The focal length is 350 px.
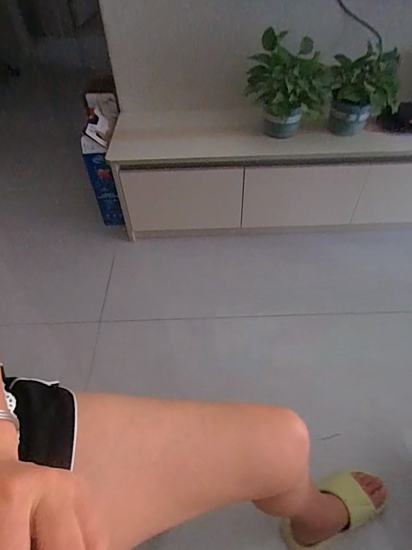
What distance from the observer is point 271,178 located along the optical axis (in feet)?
3.577

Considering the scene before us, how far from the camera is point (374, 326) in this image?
3.407 ft

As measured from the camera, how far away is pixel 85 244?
1.390 meters

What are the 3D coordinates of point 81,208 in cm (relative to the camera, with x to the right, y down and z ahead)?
(-52.1, -27.7, 145.9)

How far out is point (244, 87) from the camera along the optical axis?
0.969 meters

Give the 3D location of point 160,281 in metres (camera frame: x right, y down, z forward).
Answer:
(-0.172, 0.023, 1.334)

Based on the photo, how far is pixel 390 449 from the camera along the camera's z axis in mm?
804

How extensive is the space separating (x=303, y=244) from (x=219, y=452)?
38.74 inches

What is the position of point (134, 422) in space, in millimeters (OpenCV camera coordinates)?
(-79, 165, 389)

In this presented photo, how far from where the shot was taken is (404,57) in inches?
38.79

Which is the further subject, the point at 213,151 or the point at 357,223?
the point at 357,223

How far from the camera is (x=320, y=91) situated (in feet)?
3.214

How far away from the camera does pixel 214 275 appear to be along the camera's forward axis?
4.350 ft

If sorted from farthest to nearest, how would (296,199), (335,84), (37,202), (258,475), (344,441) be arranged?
(37,202) > (296,199) > (335,84) > (344,441) > (258,475)

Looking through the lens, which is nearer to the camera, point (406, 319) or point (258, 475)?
point (258, 475)

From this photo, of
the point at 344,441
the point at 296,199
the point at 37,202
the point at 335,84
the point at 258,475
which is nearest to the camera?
the point at 258,475

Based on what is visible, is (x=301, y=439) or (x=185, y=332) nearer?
(x=301, y=439)

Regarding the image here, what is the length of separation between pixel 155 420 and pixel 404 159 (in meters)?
1.031

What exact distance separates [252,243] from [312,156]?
1.261 ft

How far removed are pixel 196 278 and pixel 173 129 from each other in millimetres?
528

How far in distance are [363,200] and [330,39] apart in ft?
1.606

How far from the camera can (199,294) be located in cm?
136.2

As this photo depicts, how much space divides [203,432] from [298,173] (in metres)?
0.876
